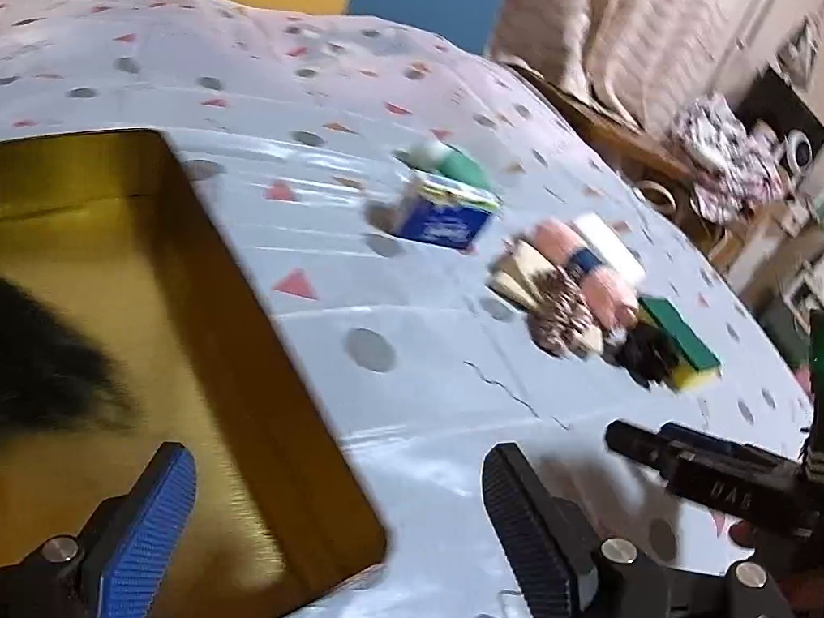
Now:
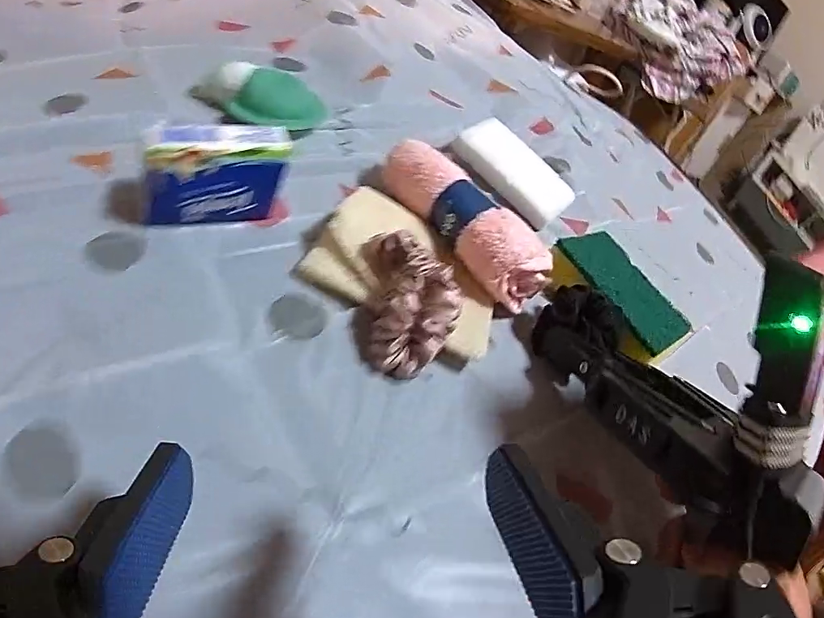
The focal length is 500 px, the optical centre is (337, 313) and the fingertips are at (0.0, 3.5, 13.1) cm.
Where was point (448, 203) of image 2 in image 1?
[577, 259]
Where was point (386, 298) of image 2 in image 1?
[548, 306]
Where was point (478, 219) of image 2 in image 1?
[596, 270]
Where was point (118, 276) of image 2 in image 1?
[389, 259]
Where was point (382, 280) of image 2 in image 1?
[545, 296]
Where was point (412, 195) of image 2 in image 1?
[552, 251]
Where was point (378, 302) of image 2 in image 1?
[542, 309]
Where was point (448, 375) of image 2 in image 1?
[579, 360]
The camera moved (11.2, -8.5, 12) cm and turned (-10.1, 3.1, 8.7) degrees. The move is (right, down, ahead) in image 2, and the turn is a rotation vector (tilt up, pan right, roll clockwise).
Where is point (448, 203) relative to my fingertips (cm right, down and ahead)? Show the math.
Same point in image 1: (577, 259)
Lens distortion: too large to triangulate
Depth by eye ≈ 27.6 cm
Right of the camera ≈ 6.4 cm
Down from the camera ≈ -6.3 cm
Offset = (right, down, depth) - fingertips = (6.4, -6.3, 27.6) - (0.0, 3.5, 13.1) = (6.4, -9.8, 14.5) cm
Between the fingers? no
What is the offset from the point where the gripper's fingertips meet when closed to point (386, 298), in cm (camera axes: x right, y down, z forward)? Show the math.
Same point in image 1: (548, 306)
Lens distortion: too large to triangulate
Depth by eye ≈ 23.3 cm
Right of the camera = (x - centre x) * depth / focal length = (386 - 337) * 23.3 / 500 = 2.3 cm
Down from the camera = (y - centre y) * depth / focal length = (298 - 313) * 23.3 / 500 = -0.7 cm
Offset = (right, down, depth) - fingertips = (2.3, -0.7, 23.3) - (0.0, 3.5, 13.1) = (2.3, -4.2, 10.2) cm
Between the fingers? no
